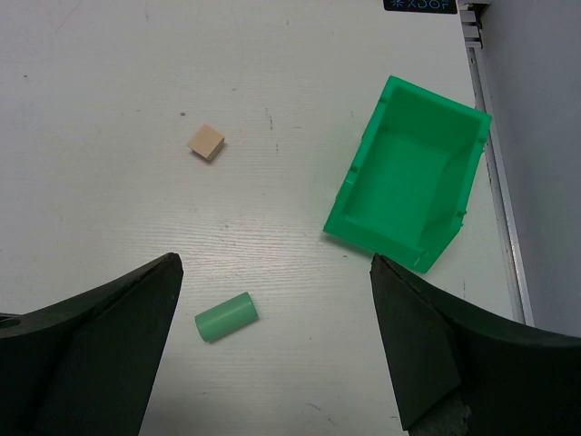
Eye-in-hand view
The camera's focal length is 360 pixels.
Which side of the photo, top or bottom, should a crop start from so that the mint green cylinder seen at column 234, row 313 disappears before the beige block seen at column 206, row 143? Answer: Bottom
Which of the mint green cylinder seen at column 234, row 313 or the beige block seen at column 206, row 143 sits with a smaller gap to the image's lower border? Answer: The mint green cylinder
